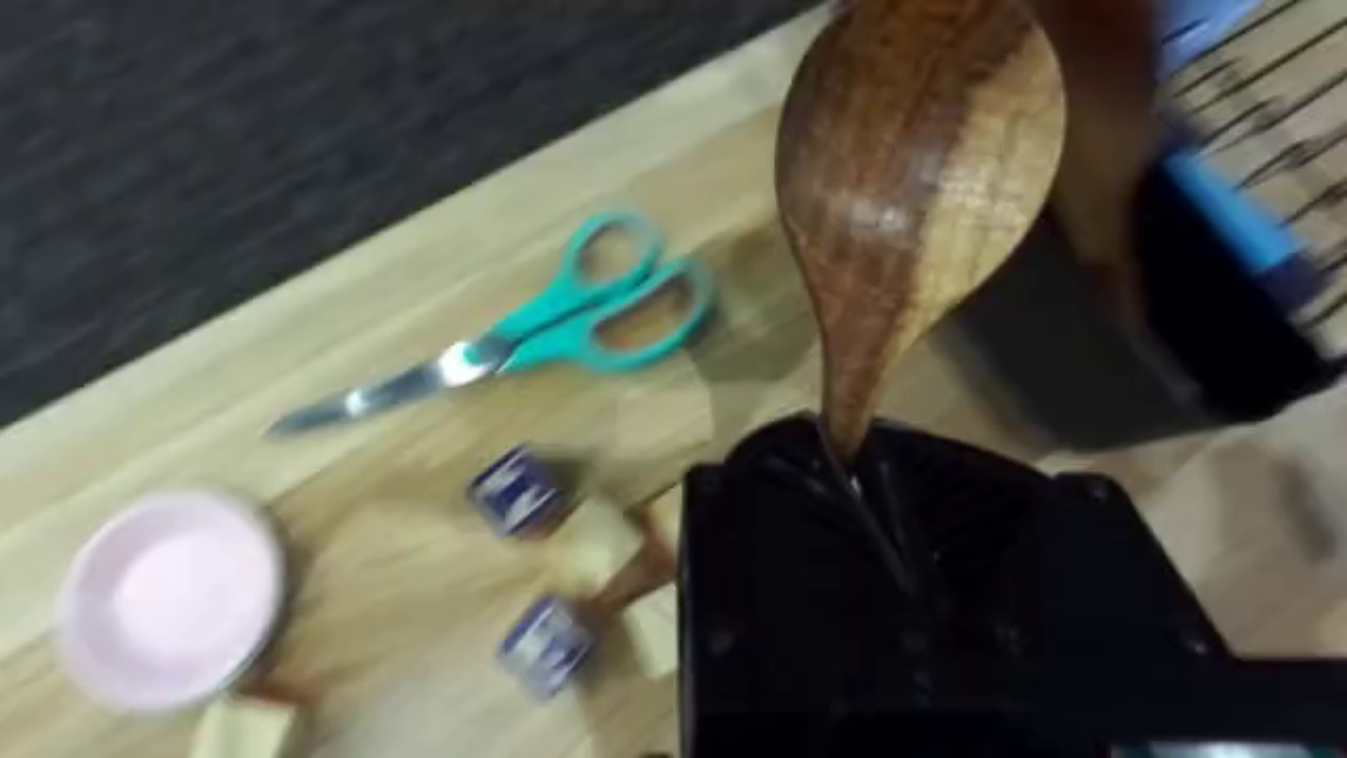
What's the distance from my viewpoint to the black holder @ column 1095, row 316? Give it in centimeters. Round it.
27
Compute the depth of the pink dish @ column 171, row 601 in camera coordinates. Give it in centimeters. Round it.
31
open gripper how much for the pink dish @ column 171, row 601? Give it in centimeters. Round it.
8
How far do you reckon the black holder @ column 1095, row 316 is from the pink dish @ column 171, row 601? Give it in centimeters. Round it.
37
